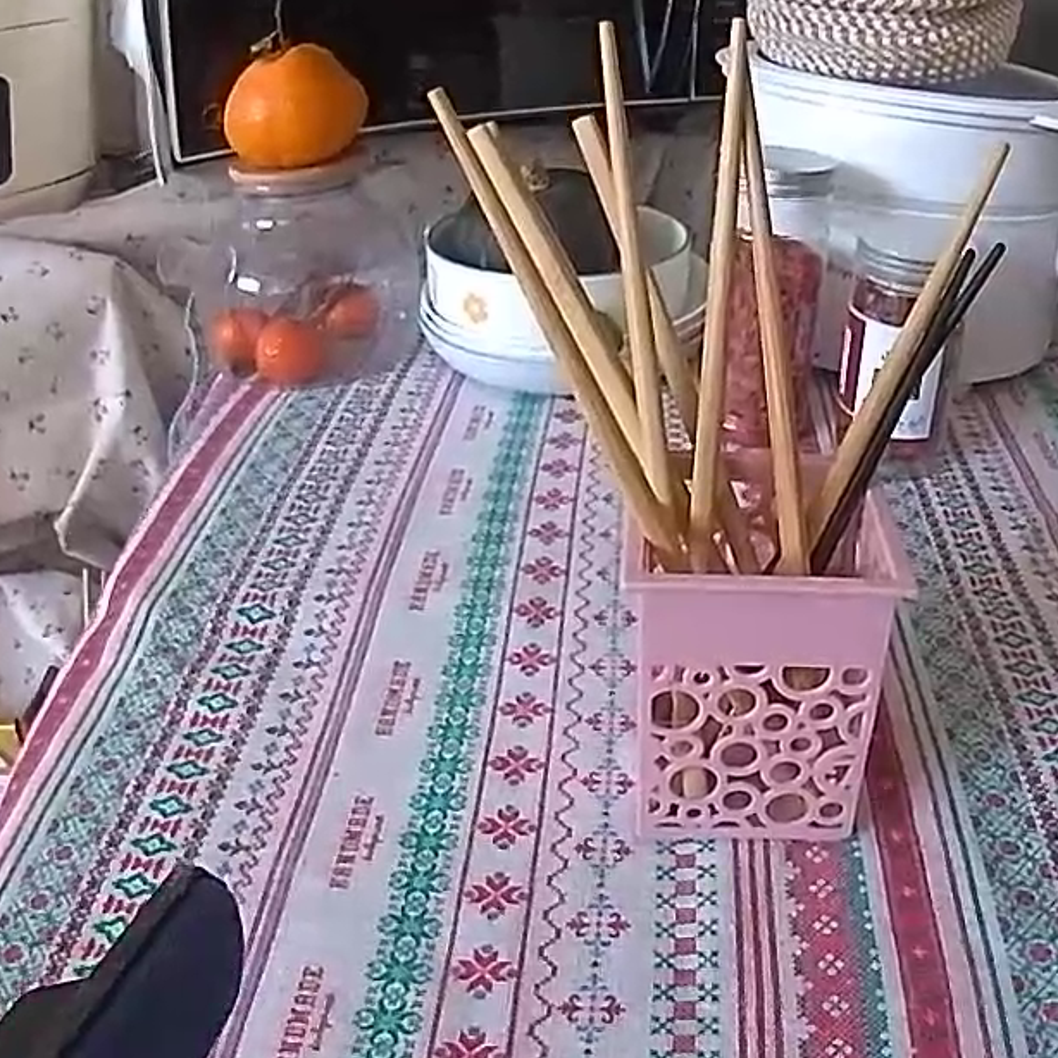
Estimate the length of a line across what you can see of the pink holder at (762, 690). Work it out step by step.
Physical size ~ 7.0 cm
Edge pixels: (636, 689), (884, 680)
Size in pixels = sqrt((884 - 636)**2 + (689 - 680)**2) = 248 px
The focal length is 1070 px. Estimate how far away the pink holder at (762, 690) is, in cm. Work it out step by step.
Depth = focal length * physical size / size in pixels = 1070 * 7.0 / 248 = 30.2 cm
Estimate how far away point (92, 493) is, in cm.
65.9
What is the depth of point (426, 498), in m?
0.495
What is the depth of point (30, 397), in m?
0.603
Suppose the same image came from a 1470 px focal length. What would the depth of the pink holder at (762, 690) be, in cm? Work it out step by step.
Depth = focal length * physical size / size in pixels = 1470 * 7.0 / 248 = 41.5 cm
